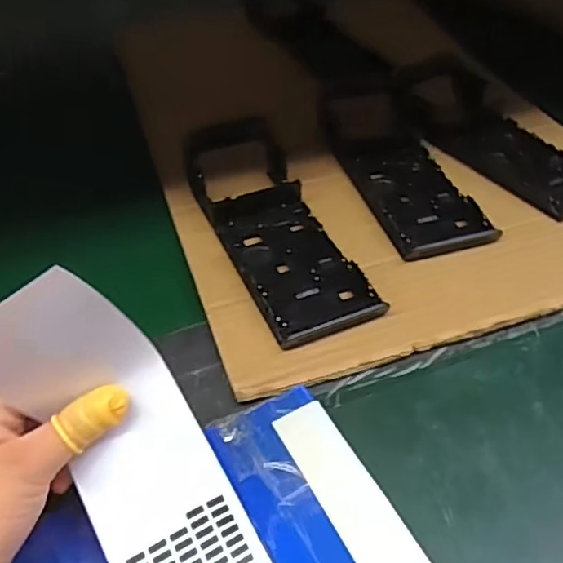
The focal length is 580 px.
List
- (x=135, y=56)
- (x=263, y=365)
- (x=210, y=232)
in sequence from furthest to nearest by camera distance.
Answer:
1. (x=135, y=56)
2. (x=210, y=232)
3. (x=263, y=365)

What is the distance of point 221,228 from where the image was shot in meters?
0.450

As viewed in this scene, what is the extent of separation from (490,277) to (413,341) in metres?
0.087

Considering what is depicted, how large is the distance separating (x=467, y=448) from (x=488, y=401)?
0.114 ft

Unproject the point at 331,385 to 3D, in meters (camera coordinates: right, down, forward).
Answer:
(0.031, 0.064, 0.358)

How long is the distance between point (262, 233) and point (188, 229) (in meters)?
0.062

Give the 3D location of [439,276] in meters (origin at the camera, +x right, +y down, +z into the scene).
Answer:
(0.112, -0.004, 0.411)

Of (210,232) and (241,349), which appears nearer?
(241,349)

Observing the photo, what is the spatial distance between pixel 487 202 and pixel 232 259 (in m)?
0.209

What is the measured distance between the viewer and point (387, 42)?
66.5 centimetres

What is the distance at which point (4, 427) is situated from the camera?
260mm

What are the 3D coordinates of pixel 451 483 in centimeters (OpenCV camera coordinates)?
(9.4, 11.1, 31.9)

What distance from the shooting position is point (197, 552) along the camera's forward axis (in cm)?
27.5

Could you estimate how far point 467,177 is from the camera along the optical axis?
487mm

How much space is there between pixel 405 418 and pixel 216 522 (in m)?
0.128

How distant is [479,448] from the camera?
33.3 cm

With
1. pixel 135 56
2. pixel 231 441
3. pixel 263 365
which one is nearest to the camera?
pixel 231 441

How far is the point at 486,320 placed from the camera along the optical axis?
1.249 feet

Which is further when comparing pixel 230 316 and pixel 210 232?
pixel 210 232

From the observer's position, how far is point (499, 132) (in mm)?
531

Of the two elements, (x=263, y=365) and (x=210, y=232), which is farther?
(x=210, y=232)

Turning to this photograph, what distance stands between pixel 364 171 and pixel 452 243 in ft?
0.369

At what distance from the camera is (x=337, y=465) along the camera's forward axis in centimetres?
31.5
